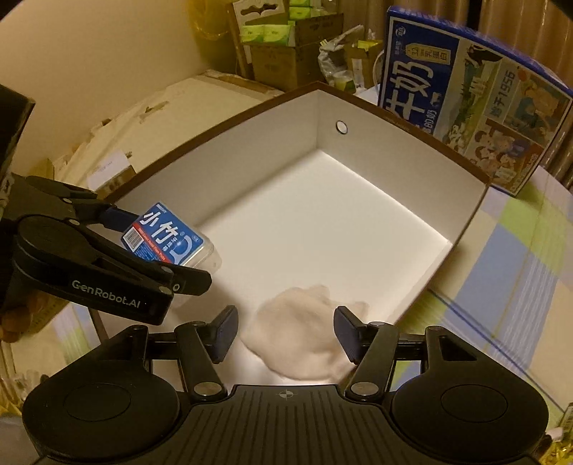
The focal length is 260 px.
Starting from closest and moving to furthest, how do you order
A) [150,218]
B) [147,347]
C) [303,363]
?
[147,347] < [150,218] < [303,363]

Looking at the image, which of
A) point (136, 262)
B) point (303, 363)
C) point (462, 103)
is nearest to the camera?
point (136, 262)

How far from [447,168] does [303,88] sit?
197mm

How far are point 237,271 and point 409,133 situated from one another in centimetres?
24.0

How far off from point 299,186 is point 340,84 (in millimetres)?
813

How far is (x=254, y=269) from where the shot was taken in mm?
282

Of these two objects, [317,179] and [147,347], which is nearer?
[147,347]

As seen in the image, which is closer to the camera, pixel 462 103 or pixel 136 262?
pixel 136 262

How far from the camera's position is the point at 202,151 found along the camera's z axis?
26.4 centimetres

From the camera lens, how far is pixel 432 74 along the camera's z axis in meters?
0.253

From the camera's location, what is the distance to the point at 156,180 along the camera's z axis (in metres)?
0.246

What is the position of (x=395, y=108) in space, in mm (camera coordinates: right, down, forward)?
(160, -199, 325)

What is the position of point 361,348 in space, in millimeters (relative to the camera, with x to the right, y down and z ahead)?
(28, 38, 91)

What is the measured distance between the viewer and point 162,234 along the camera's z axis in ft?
0.579

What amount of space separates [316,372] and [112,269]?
17.9 centimetres

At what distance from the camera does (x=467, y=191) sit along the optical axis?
229 millimetres

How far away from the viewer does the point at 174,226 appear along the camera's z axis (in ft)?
0.590

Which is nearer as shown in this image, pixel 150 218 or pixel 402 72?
pixel 150 218

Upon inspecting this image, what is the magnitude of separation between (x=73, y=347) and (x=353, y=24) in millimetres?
1832

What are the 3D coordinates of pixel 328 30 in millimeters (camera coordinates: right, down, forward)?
(193, -953, 884)

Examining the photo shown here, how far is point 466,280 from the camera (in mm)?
255

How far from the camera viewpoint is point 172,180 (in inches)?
10.27

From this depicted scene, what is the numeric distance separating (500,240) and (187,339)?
0.383 m
